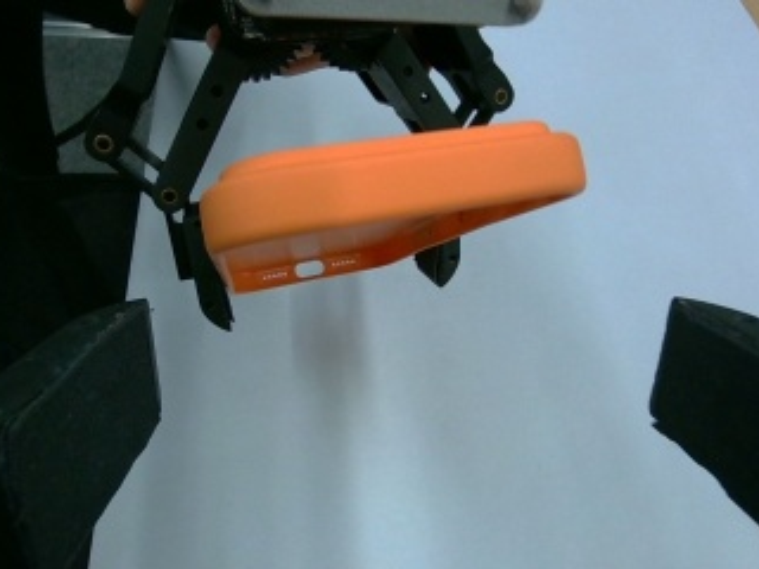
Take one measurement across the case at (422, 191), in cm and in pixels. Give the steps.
True size ~ 6.9 cm
Endpoints: (202, 233), (582, 161)
Apparent size = sqrt((582 - 202)**2 + (233 - 161)**2) = 387 px
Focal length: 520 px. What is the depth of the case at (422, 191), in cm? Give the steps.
Distance from the camera = focal length * true size / apparent size = 520 * 6.9 / 387 = 9.3 cm
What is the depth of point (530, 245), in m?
0.306
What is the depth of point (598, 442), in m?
0.253
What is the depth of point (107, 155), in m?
0.146
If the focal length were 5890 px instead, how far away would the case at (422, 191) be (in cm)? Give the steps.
Distance from the camera = focal length * true size / apparent size = 5890 * 6.9 / 387 = 105.0 cm
